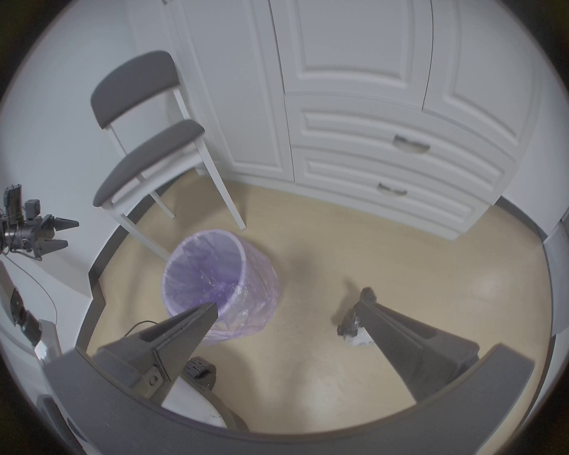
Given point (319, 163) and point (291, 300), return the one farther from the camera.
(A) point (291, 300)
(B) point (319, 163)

(B)

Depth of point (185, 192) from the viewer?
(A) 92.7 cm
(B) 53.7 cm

(A)

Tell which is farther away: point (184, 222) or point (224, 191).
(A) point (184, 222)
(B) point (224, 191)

(A)

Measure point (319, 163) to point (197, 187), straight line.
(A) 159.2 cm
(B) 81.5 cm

(B)

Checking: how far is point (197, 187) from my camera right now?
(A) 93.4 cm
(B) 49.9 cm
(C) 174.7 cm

(A)

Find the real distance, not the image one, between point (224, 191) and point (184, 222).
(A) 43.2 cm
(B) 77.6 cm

(A)

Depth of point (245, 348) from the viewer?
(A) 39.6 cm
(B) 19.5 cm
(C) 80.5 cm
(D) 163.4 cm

(A)

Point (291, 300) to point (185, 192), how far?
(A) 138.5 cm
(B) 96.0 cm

(B)

